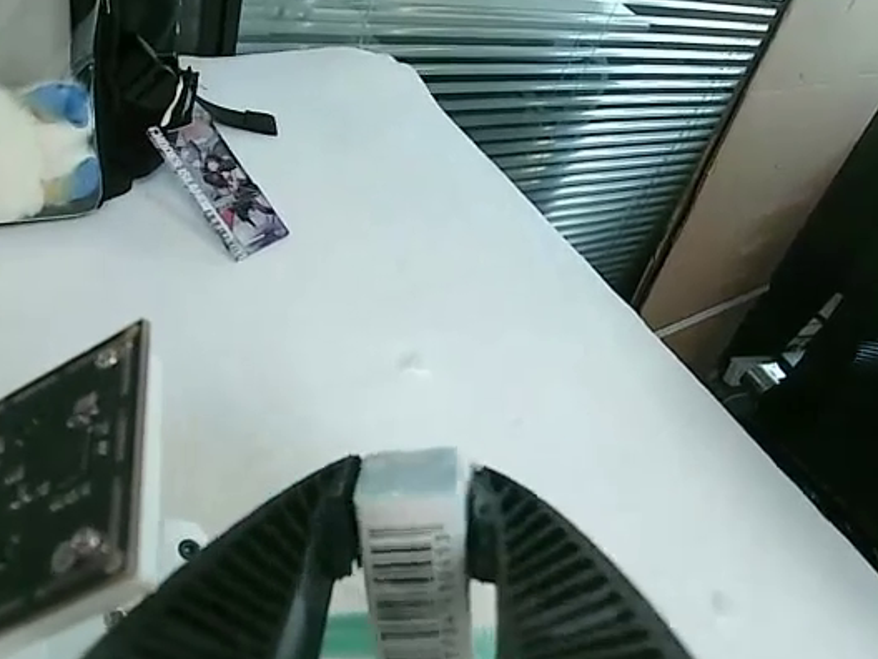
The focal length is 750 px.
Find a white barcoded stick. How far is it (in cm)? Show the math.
Position in the image: (414, 608)
Opposite edges: (369, 607), (468, 603)
Size in pixels = √((468 - 369)² + (607 - 603)²) = 99 px
Real size ≈ 1.7 cm
Distance = focal length × real size / size in pixels = 750 × 1.7 / 99 = 12.9 cm
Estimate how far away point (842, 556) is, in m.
0.475
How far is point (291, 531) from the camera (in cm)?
11.4
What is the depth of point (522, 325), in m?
0.534
